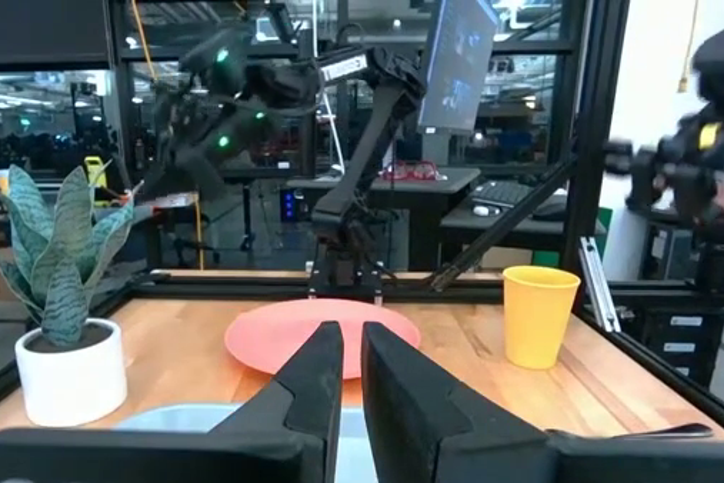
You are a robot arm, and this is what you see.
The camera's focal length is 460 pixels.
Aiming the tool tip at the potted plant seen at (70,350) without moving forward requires 24.3 cm left and 17.8 cm down.
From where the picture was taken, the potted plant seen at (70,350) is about 44.7 cm away.
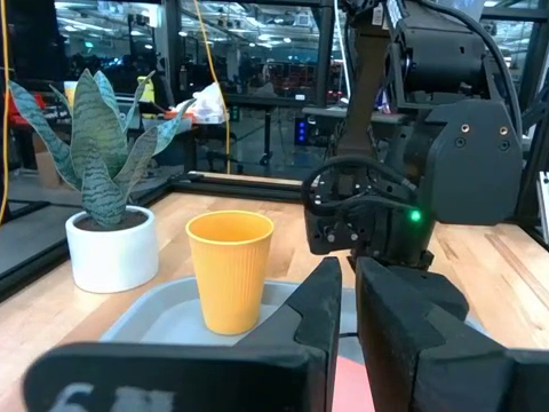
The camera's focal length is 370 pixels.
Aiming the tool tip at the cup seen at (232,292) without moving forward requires 8.6 cm left and 13.5 cm down.
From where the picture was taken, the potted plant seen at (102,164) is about 39.1 cm away.
